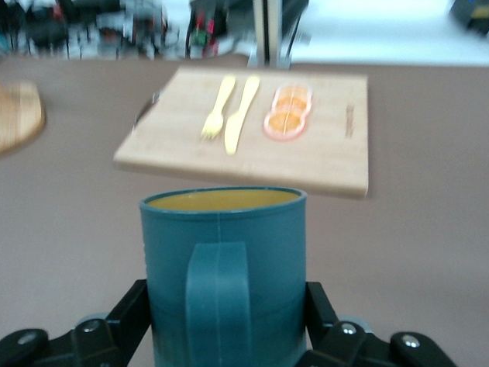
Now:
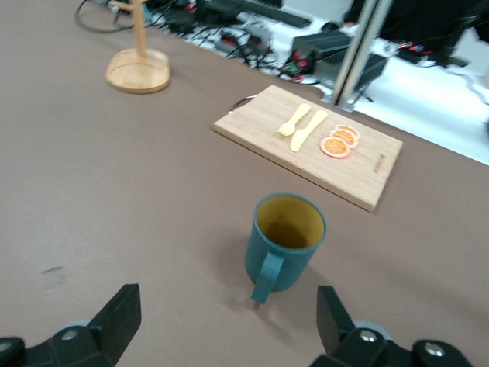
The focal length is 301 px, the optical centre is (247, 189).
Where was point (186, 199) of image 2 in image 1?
[97, 300]
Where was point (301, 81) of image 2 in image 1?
[217, 50]
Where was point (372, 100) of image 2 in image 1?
[309, 37]
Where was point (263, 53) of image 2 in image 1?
[159, 35]
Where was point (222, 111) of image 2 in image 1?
[123, 134]
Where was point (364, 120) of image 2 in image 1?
[308, 70]
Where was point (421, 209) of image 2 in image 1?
[428, 162]
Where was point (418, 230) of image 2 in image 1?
[437, 197]
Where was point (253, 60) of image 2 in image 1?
[150, 49]
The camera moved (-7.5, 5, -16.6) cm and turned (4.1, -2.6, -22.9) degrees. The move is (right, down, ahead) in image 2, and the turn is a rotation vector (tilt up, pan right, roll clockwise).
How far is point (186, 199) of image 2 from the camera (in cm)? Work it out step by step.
In image 1: (97, 300)
Lens distortion: small
Corrected for the turn = (97, 300) rotated by (-4.1, 2.6, 22.9) degrees = (75, 256)
Disparity in x = 75 − 186 = -111 px
Pixels from centre = 75 − 247 = -172 px
Depth = (focal length × move right − pixels from centre × move ahead) ÷ disparity = (301 × (-7.5) − (-172) × (-16.6)) ÷ (-111) = (-2257.5 − 2855.2) ÷ (-111) = -5112.7 ÷ (-111) = 46.1 cm
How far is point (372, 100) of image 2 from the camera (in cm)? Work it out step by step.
In image 1: (309, 37)
Lens distortion: small
Corrected for the turn = (309, 37) rotated by (-4.1, 2.6, 22.9) degrees = (371, 98)
Disparity in y = 98 − 100 = -2 px, too small to triangulate
Depth ≈ 81.5 cm
